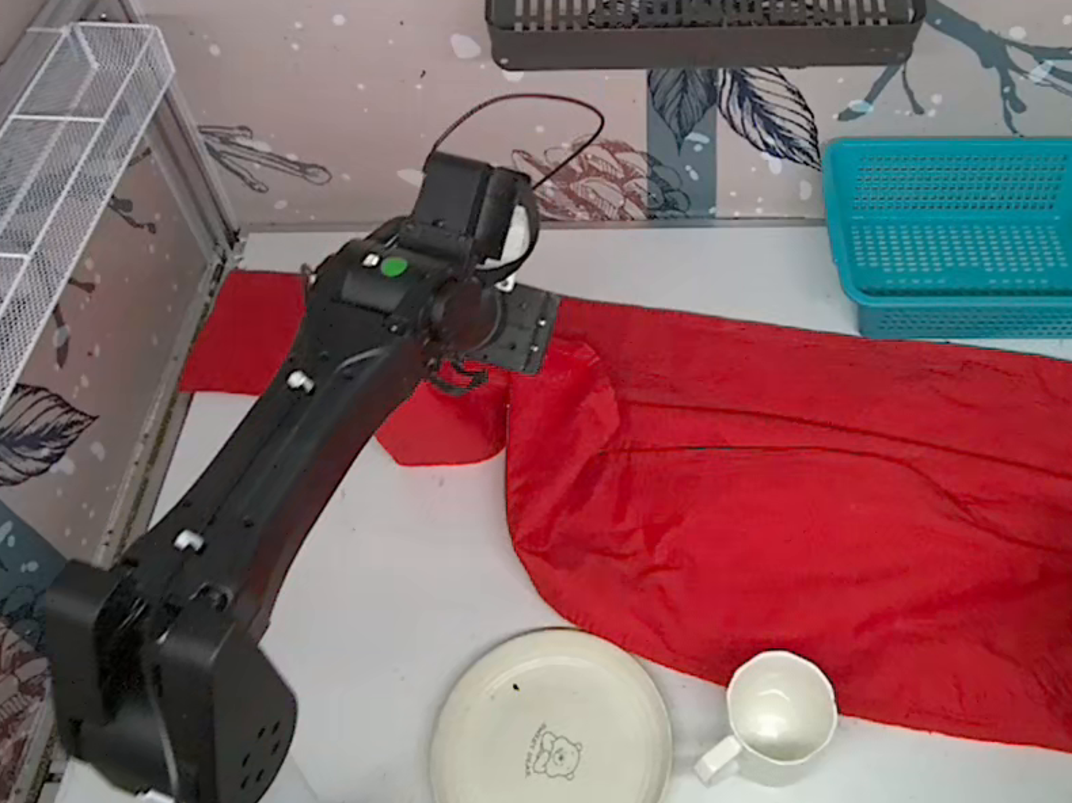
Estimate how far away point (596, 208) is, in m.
1.29
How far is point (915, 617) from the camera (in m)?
0.89
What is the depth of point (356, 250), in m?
0.59
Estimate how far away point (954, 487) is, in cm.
94.6
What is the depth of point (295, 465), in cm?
49.6
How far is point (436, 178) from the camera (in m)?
0.65
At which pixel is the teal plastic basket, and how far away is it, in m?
(1030, 235), 1.240 m
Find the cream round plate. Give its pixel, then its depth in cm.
(551, 756), 83.2 cm
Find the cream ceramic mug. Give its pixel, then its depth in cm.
(783, 707), 81.7 cm
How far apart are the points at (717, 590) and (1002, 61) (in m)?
0.67
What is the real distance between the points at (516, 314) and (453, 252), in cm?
13.1
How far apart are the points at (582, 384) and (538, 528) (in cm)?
15.1
